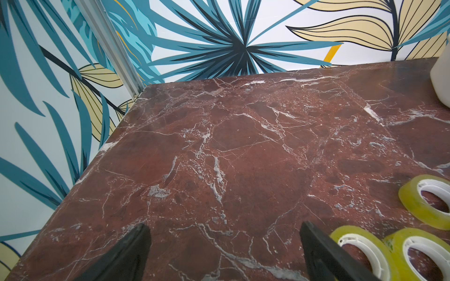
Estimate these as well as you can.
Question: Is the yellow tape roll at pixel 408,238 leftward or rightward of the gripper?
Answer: right

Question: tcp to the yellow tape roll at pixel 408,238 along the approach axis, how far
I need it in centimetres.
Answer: approx. 2.2cm

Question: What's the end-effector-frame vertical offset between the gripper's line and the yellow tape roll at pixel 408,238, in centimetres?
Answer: down: 4.3cm

